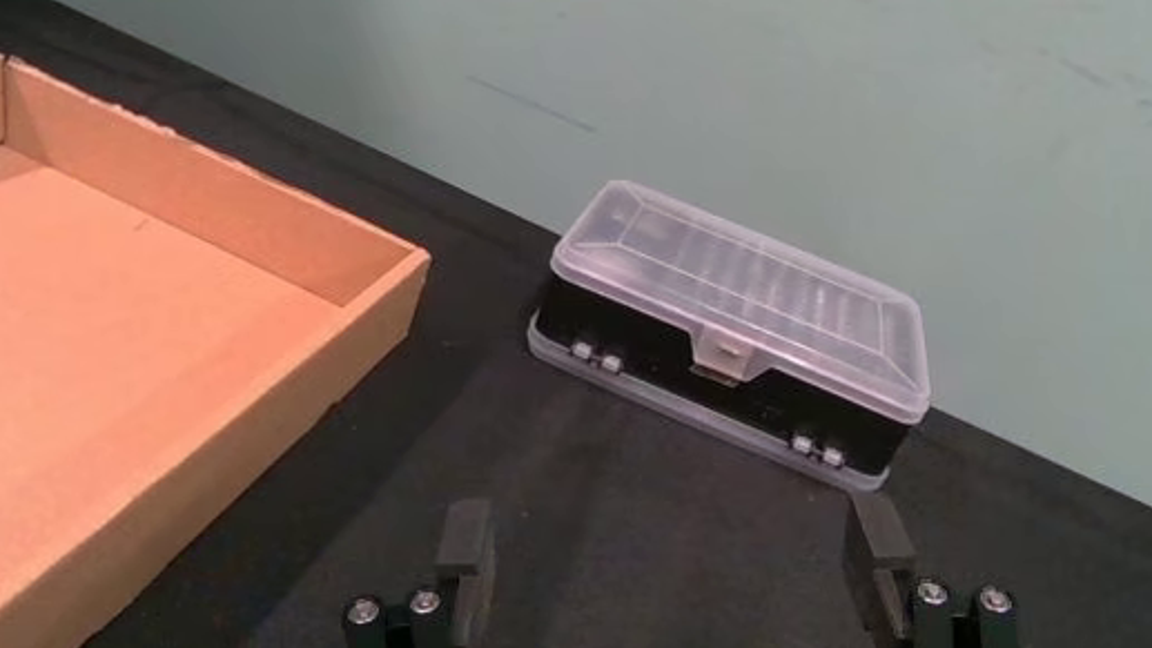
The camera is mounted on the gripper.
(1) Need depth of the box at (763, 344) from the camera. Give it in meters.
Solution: It's roughly 0.334 m from the lens.
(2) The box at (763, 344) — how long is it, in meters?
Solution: It comes to about 0.151 m.
